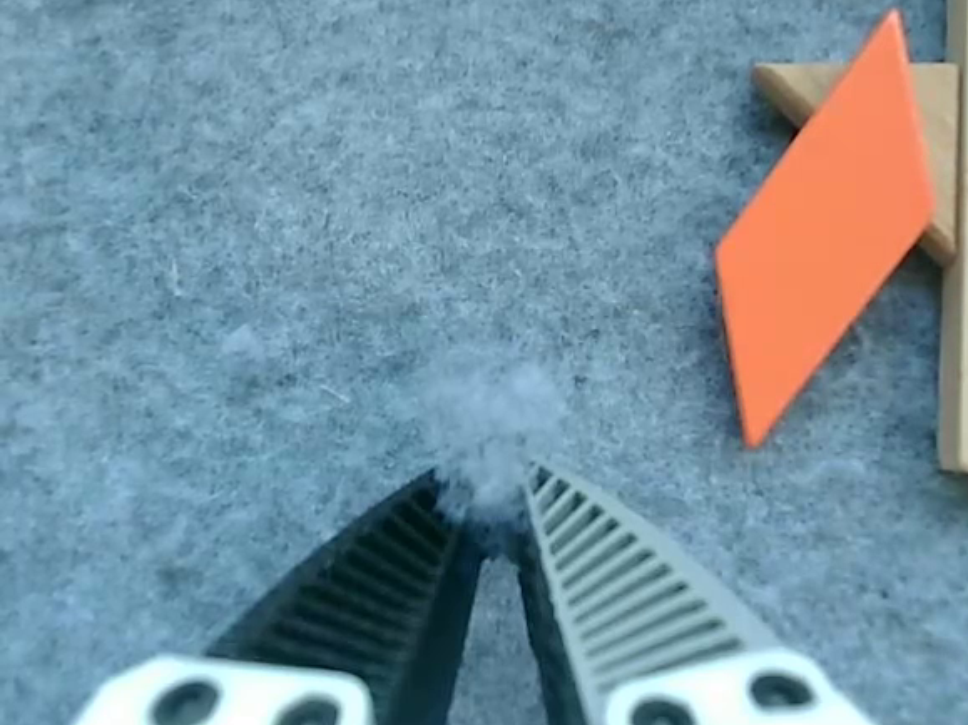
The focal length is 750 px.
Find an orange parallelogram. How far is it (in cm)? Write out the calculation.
Pixel: (828, 226)
Opposite edges: (763, 186), (889, 276)
Size in the image = √((889 − 763)² + (276 − 186)²) = 155 px
Physical size ≈ 2.3 cm
Depth = focal length × physical size / size in the image = 750 × 2.3 / 155 = 11.1 cm
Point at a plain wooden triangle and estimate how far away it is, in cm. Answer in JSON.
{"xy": [803, 87], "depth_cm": 12.6}
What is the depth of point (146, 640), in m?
0.130
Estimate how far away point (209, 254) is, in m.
0.138
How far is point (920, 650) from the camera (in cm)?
12.1
